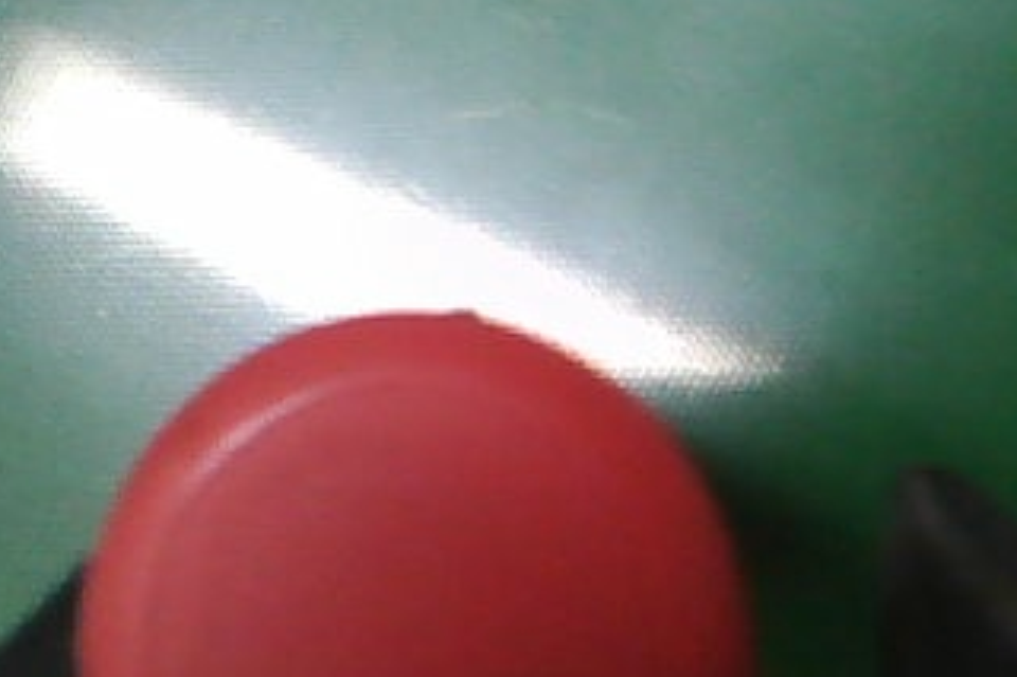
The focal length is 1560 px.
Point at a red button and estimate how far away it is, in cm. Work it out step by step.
Position in the image: (417, 640)
Edge pixels: (81, 648), (748, 648)
Apparent size = 748 - 81 = 667 px
True size ≈ 3.7 cm
Depth = focal length · true size / apparent size = 1560 · 3.7 / 667 = 8.7 cm
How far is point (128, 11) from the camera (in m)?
0.175
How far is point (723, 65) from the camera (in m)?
0.168
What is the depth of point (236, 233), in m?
0.170
